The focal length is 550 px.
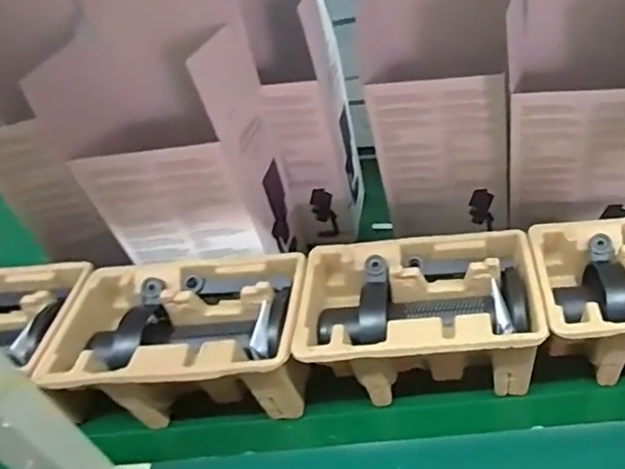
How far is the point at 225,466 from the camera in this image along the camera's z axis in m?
0.539

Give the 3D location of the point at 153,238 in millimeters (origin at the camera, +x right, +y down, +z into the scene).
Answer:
(-158, 7, 631)

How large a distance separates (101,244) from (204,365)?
302 millimetres

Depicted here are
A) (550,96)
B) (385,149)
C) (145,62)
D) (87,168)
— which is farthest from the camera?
(145,62)

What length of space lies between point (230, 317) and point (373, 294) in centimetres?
15.7

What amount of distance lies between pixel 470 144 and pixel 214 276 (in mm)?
310

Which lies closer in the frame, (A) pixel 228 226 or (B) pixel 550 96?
(B) pixel 550 96

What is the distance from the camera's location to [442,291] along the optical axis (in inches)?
21.58

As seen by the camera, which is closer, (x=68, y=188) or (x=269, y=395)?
(x=269, y=395)

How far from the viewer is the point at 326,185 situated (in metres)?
0.701

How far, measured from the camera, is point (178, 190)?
0.580m

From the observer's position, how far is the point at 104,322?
0.615m

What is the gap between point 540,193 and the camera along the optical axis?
0.584 metres

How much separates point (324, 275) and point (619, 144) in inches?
13.20

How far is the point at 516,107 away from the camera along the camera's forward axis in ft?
1.727

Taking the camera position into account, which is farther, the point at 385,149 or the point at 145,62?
the point at 145,62

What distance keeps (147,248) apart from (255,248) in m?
0.116

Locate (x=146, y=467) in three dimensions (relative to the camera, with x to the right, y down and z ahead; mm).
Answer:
(-151, 224, 557)

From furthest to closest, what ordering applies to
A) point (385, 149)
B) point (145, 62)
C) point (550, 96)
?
1. point (145, 62)
2. point (385, 149)
3. point (550, 96)

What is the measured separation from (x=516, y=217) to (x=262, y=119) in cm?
30.2

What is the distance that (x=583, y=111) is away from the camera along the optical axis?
515mm

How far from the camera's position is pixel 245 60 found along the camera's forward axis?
60.2 centimetres

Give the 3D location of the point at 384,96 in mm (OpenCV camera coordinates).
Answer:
(80, -146, 593)
